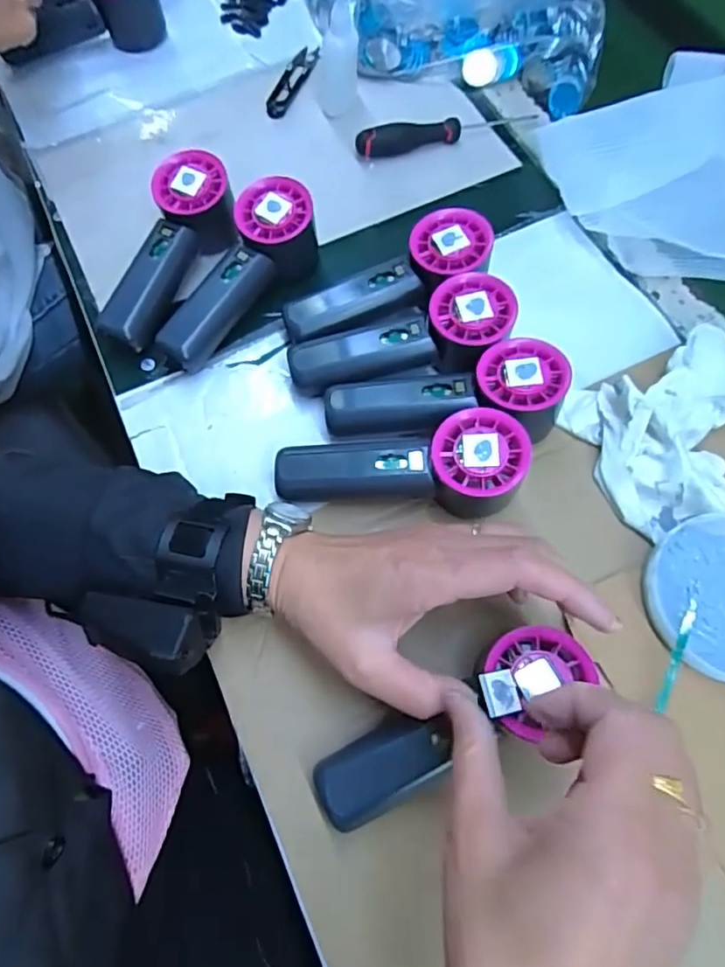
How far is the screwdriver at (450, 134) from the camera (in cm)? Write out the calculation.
Edge pixels: (355, 150), (530, 116)
Actual span across the view ≈ 15.4 cm
Span in pixels = √((530 − 355)² + (150 − 116)²) = 178 px
Focal length ≈ 580 px
Depth = focal length × actual span ÷ span in pixels = 580 × 15.4 ÷ 178 = 50.2 cm
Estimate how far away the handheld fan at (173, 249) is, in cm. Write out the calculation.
Edge pixels: (214, 154), (139, 352)
Actual span across the view ≈ 16.3 cm
Span in pixels = √((214 − 139)² + (352 − 154)²) = 212 px
Depth = focal length × actual span ÷ span in pixels = 580 × 16.3 ÷ 212 = 44.6 cm
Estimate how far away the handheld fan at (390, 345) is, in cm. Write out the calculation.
Edge pixels: (297, 389), (516, 295)
Actual span across the view ≈ 16.6 cm
Span in pixels = √((516 − 297)² + (389 − 295)²) = 238 px
Depth = focal length × actual span ÷ span in pixels = 580 × 16.6 ÷ 238 = 40.5 cm
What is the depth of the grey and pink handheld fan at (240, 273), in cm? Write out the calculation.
Edge pixels: (299, 181), (186, 371)
Actual span across the view ≈ 16.3 cm
Span in pixels = √((299 − 186)² + (371 − 181)²) = 221 px
Depth = focal length × actual span ÷ span in pixels = 580 × 16.3 ÷ 221 = 42.8 cm
